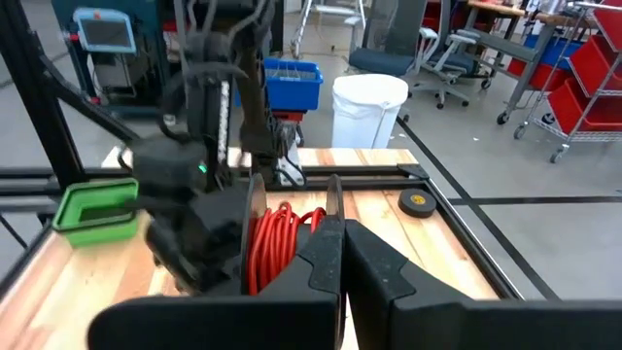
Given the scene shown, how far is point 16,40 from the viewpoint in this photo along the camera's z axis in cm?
43.5

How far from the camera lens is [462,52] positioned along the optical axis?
346.7cm

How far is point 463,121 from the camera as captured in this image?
315.2cm

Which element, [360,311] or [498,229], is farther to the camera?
[498,229]

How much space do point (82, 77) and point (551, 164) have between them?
12.062ft

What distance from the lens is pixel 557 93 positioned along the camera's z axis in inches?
104.94

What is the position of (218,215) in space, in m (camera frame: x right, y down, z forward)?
(-0.078, 0.032, 0.258)

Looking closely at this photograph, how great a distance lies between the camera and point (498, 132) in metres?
2.997

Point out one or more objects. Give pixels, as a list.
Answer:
- reel (282,243)

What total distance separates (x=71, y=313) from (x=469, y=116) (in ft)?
11.754

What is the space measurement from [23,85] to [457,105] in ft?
12.212

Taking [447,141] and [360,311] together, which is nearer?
[360,311]

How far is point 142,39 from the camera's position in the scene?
215.7cm

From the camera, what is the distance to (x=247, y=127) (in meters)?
0.553

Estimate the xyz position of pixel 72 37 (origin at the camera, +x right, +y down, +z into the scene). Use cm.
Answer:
(-156.2, -90.4, 202.1)

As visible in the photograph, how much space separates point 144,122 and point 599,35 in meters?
3.595

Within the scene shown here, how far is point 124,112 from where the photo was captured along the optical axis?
7.874 ft

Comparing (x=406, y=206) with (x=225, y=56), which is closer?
(x=225, y=56)
